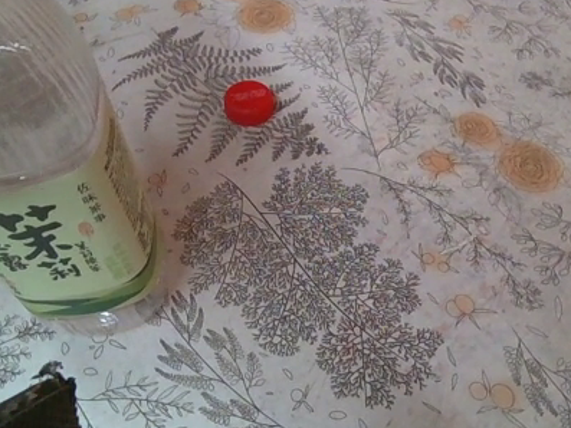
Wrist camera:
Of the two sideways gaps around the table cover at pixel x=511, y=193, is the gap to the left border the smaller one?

no

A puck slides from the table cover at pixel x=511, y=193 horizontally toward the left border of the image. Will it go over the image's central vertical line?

yes

